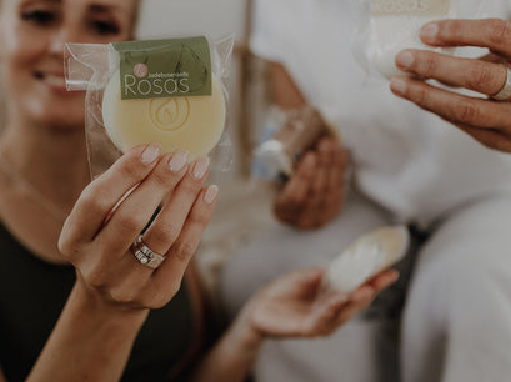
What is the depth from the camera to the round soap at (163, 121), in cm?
39.7
